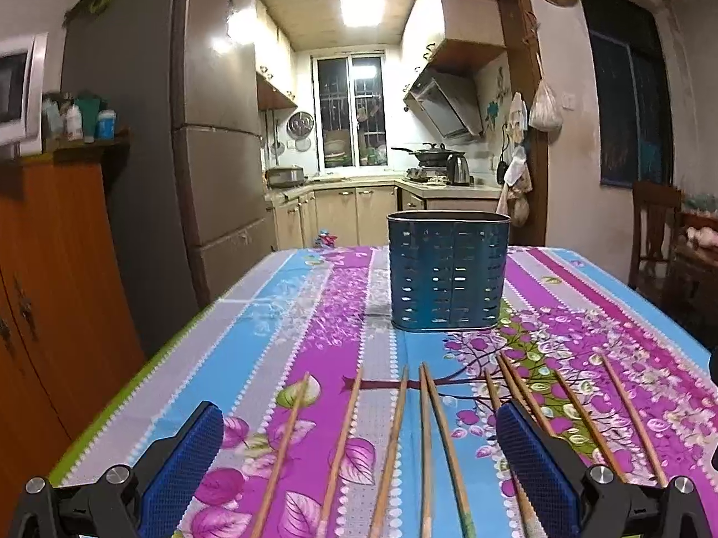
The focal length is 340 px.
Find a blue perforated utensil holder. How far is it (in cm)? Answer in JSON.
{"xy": [447, 257], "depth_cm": 38.6}
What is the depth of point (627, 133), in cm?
132.1
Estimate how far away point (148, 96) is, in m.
0.704
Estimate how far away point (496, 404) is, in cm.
28.2
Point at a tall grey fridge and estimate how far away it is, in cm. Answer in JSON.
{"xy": [185, 204], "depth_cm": 82.6}
